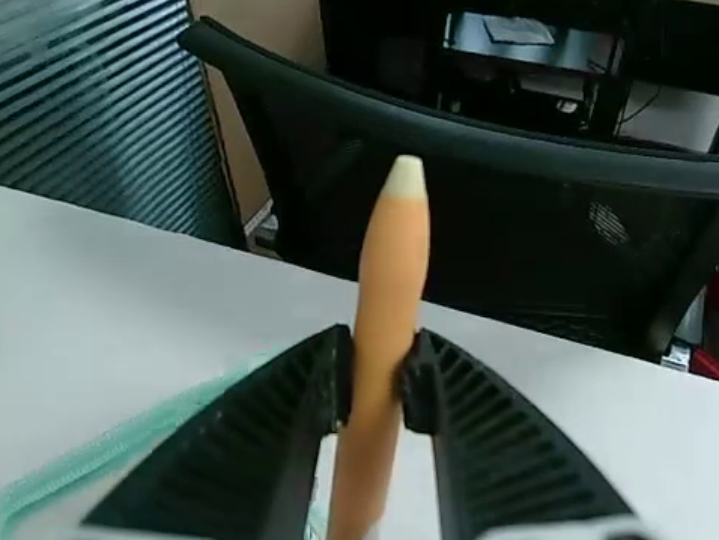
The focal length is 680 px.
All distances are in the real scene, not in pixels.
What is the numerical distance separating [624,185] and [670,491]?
0.698ft

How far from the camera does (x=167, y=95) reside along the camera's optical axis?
1.228 m

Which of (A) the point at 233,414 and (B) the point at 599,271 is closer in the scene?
(A) the point at 233,414

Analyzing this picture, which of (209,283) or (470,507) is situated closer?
(470,507)

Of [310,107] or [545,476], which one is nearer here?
[545,476]

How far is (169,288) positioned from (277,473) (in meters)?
0.534

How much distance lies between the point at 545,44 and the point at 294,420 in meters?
1.279

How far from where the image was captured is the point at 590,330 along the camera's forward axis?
2.166 feet

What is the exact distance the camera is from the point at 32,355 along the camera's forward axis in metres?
0.545

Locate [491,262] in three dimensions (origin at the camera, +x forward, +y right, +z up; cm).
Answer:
(63.3, 12.4, 0.7)

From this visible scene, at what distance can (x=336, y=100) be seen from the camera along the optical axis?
1.625ft

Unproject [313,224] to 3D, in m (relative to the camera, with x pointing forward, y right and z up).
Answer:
(0.746, -0.050, 0.050)

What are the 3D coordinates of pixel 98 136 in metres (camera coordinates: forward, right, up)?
(1.105, -0.414, 0.214)

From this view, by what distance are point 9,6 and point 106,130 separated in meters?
0.251

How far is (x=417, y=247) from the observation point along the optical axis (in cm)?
13.0

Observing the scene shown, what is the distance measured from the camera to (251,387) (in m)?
0.117

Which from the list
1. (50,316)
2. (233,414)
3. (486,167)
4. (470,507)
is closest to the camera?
(470,507)

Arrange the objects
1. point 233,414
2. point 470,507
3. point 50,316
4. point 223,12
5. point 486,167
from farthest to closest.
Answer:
point 223,12, point 50,316, point 486,167, point 233,414, point 470,507

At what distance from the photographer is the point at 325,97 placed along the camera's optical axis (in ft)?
1.636

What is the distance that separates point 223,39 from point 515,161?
24.9 centimetres

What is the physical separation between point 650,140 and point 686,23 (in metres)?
0.531

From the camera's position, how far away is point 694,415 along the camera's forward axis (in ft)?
1.678

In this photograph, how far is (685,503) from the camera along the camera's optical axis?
1.498 ft
